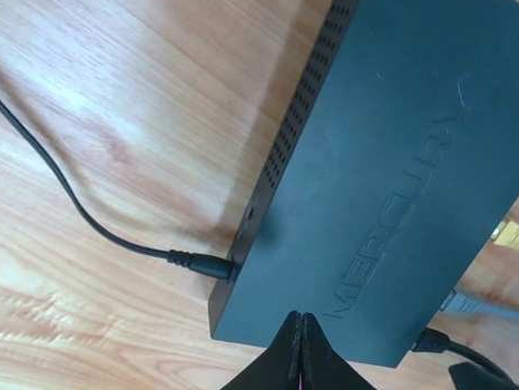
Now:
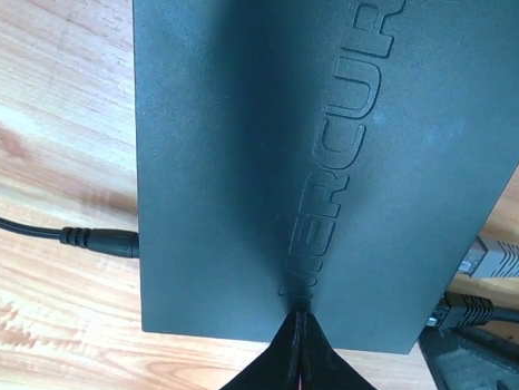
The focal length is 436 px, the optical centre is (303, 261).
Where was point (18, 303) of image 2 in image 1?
[59, 294]
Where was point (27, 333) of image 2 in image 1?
[53, 325]
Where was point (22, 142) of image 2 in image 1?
[129, 151]
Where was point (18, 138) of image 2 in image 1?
[126, 147]
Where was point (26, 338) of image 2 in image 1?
[50, 330]
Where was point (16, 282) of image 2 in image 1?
[66, 273]
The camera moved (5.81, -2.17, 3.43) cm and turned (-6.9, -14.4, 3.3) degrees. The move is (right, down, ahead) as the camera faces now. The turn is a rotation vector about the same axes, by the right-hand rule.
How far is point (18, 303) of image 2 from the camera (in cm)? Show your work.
In image 1: (59, 294)
Lens distortion: small
Corrected for the turn = (59, 294) rotated by (6.9, 14.4, -3.3) degrees = (189, 250)
Shift in x = 189 - 18 = 171 px
Pixels from centre = 189 - 303 = -114 px
Depth = (focal length × move right - pixels from centre × move ahead) / shift = (436 × 5.81 - (-114) × 3.43) / 171 = (2533.16 - (-391.02)) / 171 = 2924.18 / 171 = 17.1 cm
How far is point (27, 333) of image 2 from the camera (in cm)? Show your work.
In image 1: (53, 325)
Lens distortion: small
Corrected for the turn = (53, 325) rotated by (6.9, 14.4, -3.3) degrees = (187, 278)
Shift in x = 187 - 27 = 160 px
Pixels from centre = 187 - 303 = -116 px
Depth = (focal length × move right - pixels from centre × move ahead) / shift = (436 × 5.81 - (-116) × 3.43) / 160 = (2533.16 - (-397.88)) / 160 = 2931.04 / 160 = 18.3 cm
